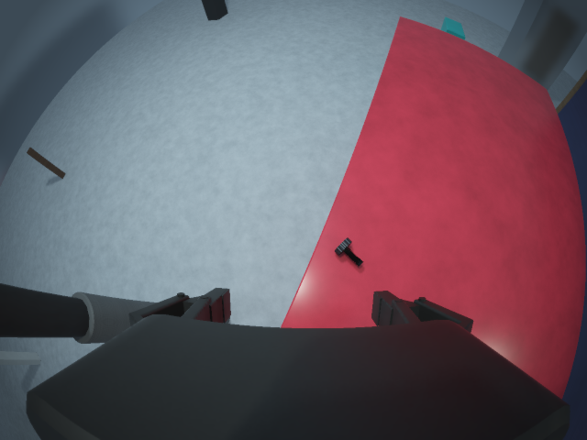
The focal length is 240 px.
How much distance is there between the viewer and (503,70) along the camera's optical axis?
432 mm

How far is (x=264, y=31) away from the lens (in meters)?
1.672

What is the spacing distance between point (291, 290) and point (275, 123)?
865mm

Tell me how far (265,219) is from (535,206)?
95.5cm

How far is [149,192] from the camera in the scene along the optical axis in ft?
3.824

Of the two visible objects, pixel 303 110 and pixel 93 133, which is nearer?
pixel 303 110

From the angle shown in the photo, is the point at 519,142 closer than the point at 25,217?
Yes

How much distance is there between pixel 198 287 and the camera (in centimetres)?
97.2

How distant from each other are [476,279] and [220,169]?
1149 mm

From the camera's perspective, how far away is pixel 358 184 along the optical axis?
330mm

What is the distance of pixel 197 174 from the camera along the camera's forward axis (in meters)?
1.172

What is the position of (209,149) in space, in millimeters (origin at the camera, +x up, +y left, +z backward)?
(379, 453, -1222)

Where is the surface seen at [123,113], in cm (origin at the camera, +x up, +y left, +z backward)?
(85.1, 135.5, -147.1)

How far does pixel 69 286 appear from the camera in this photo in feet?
3.314

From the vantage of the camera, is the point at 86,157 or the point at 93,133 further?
the point at 93,133

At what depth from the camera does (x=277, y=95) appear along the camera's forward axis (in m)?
1.326

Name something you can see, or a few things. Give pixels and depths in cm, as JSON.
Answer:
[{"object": "bolt", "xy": [348, 251], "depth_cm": 28.4}]

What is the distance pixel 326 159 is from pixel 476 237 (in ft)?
2.995
